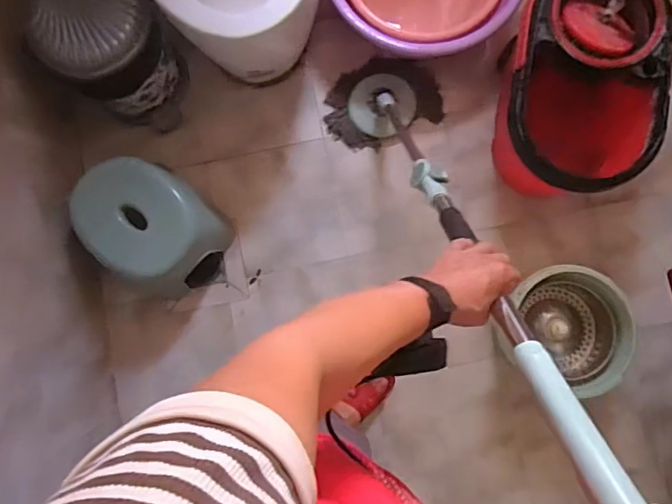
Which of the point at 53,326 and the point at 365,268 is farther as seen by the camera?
the point at 365,268

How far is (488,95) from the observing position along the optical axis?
1.224 m

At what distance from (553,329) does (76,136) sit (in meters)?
1.120

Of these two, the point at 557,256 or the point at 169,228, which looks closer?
the point at 169,228

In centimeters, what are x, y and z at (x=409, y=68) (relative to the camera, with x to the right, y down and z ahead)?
(17.4, -43.2, 122.6)

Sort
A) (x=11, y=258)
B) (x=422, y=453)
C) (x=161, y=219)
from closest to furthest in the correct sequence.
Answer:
1. (x=11, y=258)
2. (x=161, y=219)
3. (x=422, y=453)

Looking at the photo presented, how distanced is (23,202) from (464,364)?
96.7cm

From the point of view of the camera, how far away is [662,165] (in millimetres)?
1185

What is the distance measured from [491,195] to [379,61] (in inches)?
16.35

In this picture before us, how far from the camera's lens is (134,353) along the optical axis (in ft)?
4.032

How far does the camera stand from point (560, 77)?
1.074m

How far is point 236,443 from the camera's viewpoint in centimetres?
18.7

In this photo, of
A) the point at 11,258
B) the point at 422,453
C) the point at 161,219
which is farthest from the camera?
the point at 422,453

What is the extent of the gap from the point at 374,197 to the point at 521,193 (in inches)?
13.69

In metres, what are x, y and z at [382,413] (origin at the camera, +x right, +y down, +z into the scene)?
(0.104, 0.366, 1.194)

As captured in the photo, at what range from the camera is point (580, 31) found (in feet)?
3.284

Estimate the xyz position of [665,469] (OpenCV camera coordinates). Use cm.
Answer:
(68.8, 45.4, 111.1)

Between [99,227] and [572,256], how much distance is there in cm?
104.8

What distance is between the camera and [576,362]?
43.05 inches

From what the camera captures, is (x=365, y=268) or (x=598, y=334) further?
(x=365, y=268)

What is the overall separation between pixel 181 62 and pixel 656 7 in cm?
102.2

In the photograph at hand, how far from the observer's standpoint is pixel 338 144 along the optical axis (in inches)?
49.20

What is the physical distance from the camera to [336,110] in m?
1.252
